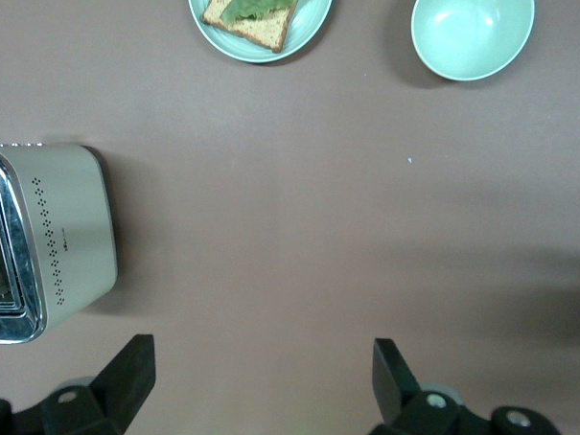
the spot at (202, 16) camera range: 50 centimeters
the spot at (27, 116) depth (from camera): 59 centimeters
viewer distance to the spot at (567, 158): 49 centimeters
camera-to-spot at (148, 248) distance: 61 centimeters
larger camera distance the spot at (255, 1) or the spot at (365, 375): The spot at (365, 375)
